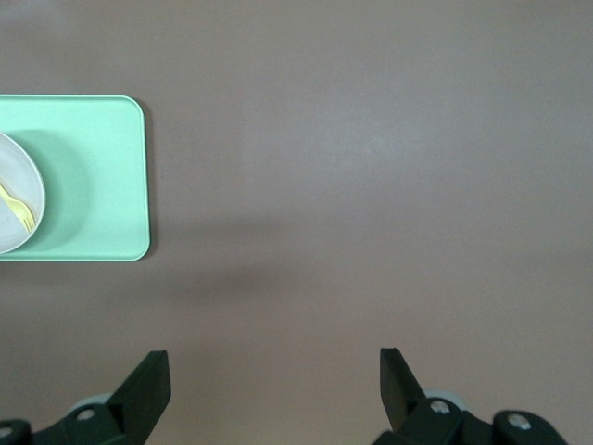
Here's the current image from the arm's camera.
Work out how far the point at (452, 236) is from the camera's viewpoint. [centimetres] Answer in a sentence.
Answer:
The camera sees the point at (452, 236) at a depth of 59.2 centimetres.
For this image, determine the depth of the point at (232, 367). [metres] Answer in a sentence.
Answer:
The camera sees the point at (232, 367) at a depth of 0.624 metres.
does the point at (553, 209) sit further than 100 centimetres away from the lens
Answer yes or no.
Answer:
no
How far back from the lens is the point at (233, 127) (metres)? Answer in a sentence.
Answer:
From where the picture was taken, the point at (233, 127) is about 0.571 metres away.
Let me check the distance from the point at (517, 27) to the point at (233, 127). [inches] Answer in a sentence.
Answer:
Between the point at (517, 27) and the point at (233, 127), the distance is 18.4 inches.
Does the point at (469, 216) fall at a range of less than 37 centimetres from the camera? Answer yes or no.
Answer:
no
